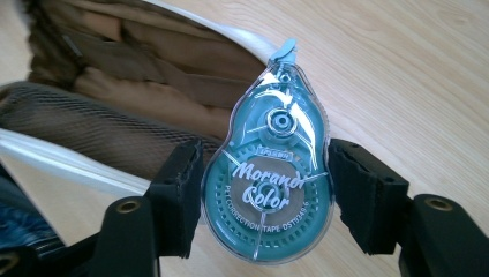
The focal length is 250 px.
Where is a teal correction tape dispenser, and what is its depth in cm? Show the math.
Pixel: (266, 185)
Edges: (214, 156), (325, 148)
Apparent size = √((325 - 214)² + (156 - 148)²) = 111 px
Physical size ≈ 3.8 cm
Depth = focal length · physical size / apparent size = 250 · 3.8 / 111 = 8.6 cm
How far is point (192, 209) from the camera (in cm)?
7.7
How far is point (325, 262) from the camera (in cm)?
20.8
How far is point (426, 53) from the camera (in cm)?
24.9
